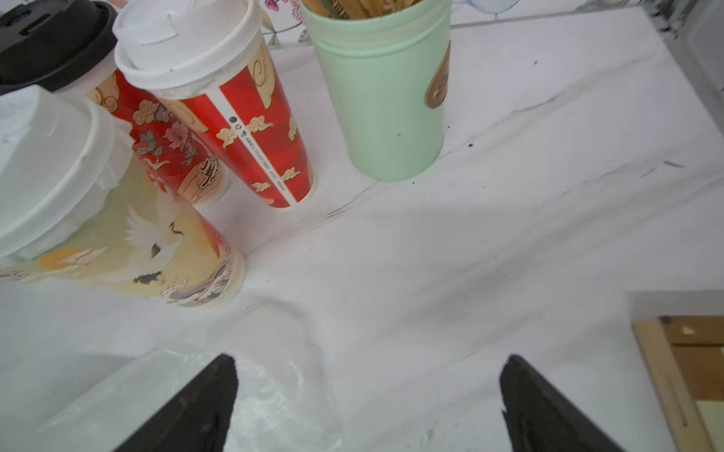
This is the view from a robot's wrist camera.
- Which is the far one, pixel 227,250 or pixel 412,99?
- Pixel 227,250
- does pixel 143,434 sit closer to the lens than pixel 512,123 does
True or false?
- True
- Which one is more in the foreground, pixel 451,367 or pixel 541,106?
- Pixel 451,367
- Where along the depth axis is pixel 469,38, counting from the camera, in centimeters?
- 37.7 cm
